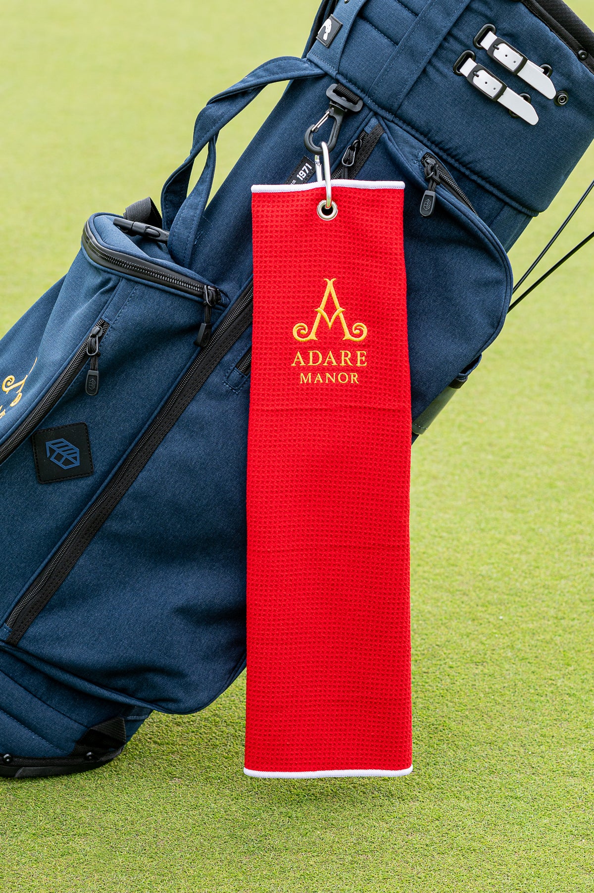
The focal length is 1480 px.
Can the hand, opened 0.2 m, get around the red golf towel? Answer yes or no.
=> yes
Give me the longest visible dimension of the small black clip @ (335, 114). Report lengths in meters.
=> 0.06
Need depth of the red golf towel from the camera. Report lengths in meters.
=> 1.27
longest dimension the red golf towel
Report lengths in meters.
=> 0.51
